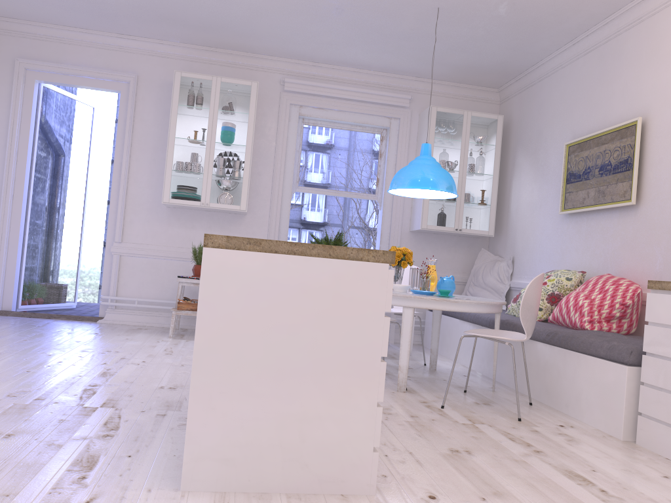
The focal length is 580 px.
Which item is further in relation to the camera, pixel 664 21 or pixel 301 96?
pixel 301 96

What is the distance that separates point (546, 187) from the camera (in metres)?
5.46

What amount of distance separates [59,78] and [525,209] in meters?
4.90

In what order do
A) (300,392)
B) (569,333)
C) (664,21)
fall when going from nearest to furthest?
(300,392)
(569,333)
(664,21)

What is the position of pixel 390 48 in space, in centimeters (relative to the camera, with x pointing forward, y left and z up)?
(564, -54, 197)

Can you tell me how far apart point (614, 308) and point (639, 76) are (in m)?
1.77

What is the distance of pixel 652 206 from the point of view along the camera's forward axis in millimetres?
4019

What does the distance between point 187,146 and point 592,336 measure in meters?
4.01

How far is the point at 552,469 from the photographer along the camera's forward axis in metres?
2.44

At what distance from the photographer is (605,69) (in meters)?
4.71

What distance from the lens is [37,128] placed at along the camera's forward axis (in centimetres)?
604

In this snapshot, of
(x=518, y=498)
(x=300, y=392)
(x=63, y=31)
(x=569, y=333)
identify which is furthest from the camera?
(x=63, y=31)

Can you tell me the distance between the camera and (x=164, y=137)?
19.8ft

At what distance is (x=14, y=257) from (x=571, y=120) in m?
5.48

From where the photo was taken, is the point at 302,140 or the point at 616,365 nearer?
the point at 616,365

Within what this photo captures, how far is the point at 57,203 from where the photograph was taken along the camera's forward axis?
6439 mm

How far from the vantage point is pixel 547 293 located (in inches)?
180

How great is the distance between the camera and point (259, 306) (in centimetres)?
194

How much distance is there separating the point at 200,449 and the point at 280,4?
4058 mm

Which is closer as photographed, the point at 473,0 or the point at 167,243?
the point at 473,0

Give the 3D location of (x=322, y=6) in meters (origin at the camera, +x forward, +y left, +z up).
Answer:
(4.87, 0.11, 2.05)

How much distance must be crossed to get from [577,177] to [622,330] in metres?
1.52

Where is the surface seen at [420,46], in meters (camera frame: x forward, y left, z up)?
(5.53, -0.81, 1.95)
